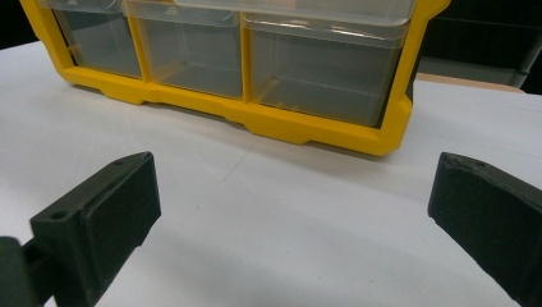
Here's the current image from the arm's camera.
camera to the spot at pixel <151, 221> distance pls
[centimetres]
8.4 cm.
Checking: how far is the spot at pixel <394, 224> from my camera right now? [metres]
0.178 m.
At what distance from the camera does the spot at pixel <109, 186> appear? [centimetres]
6.6 cm.
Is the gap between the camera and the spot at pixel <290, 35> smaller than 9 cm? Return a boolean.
False
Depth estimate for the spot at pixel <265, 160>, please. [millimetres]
231 mm.
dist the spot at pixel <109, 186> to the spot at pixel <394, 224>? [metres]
0.167 m.
